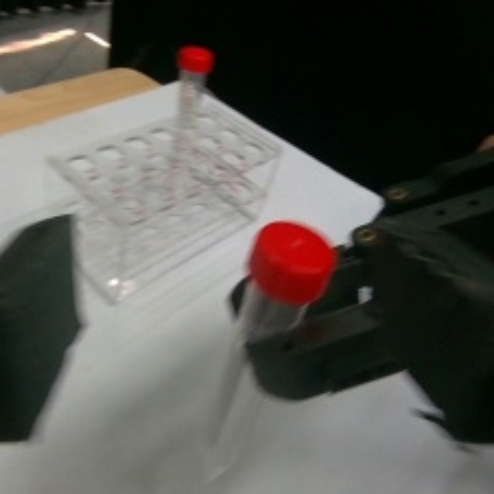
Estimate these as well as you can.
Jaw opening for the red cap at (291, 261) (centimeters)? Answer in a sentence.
For the red cap at (291, 261), the width is 2.0 centimeters.
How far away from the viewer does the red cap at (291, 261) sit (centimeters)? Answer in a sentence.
From where the picture was taken, the red cap at (291, 261) is about 11.4 centimeters away.
